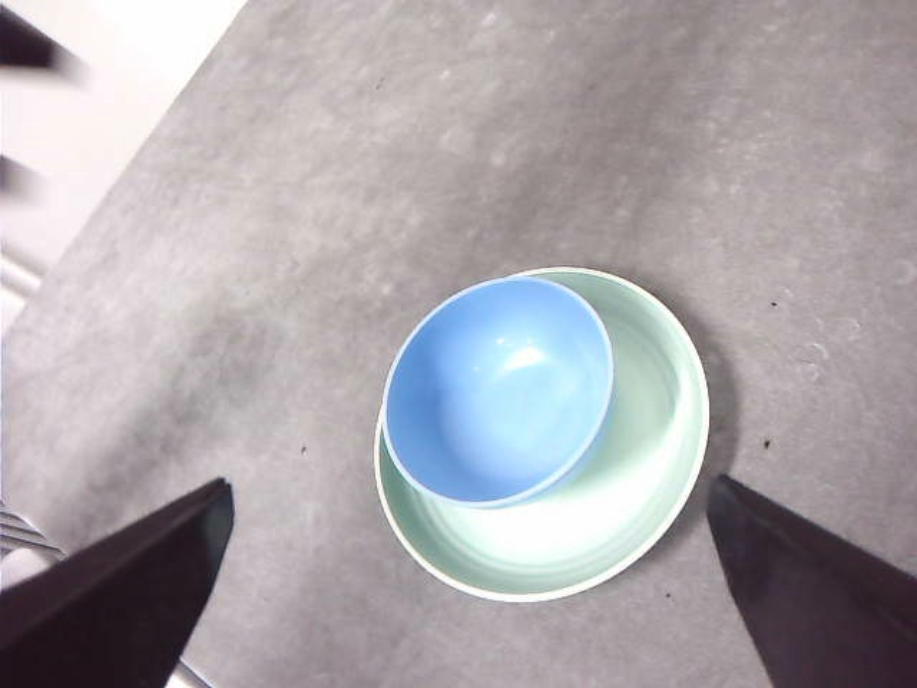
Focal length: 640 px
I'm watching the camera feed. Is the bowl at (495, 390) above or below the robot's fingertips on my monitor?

above

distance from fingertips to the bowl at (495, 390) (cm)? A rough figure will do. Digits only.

29

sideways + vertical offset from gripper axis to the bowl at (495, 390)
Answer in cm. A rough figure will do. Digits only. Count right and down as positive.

2, 11

